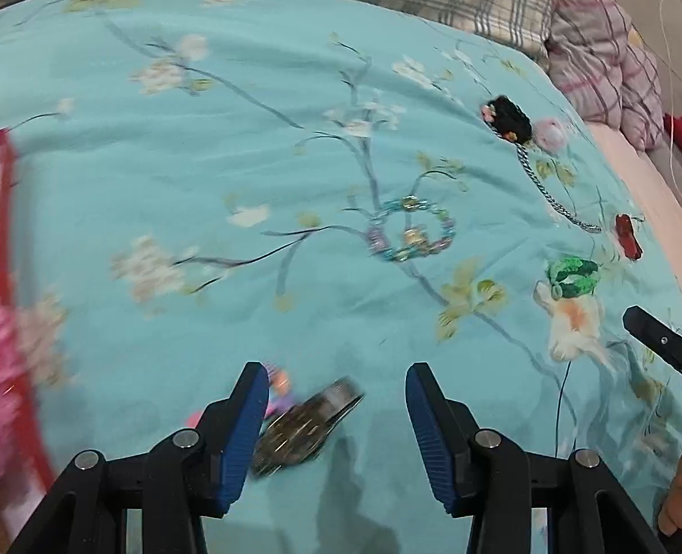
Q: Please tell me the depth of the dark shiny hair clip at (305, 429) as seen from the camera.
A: 17.2 centimetres.
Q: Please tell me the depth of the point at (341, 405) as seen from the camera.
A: 18.0 centimetres.
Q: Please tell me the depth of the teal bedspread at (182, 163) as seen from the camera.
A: 22.5 centimetres.
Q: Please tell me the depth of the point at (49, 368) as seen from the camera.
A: 13.5 centimetres.
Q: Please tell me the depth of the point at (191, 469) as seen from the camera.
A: 6.7 centimetres.
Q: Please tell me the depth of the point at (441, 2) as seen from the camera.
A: 43.1 centimetres.
